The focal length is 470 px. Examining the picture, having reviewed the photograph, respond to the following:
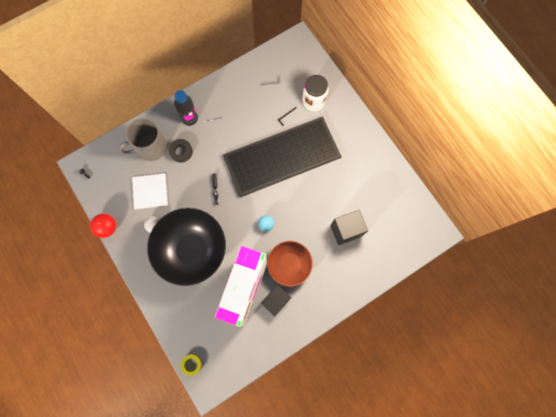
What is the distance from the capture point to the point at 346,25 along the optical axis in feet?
3.85

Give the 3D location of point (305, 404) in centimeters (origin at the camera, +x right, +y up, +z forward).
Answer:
(10.3, -74.3, 176.9)

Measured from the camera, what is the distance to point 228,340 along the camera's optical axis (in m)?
1.18

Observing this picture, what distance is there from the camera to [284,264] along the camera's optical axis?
1.22m

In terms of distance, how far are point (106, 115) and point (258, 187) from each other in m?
0.93

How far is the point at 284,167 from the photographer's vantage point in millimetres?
1271

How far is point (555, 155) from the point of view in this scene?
2.574ft

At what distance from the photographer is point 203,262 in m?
1.22

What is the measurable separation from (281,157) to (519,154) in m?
0.60

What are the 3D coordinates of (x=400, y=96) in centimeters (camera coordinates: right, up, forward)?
(29.7, 27.0, 112.9)

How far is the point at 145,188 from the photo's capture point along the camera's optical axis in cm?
126.5

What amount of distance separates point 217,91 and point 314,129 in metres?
0.30

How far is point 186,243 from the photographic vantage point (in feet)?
4.05

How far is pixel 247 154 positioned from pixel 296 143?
0.458 ft

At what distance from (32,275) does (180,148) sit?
1.01 metres

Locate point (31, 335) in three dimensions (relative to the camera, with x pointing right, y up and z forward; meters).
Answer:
(-0.962, -0.497, 1.814)

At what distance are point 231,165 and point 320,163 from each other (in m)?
0.24

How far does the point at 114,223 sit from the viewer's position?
47.60 inches
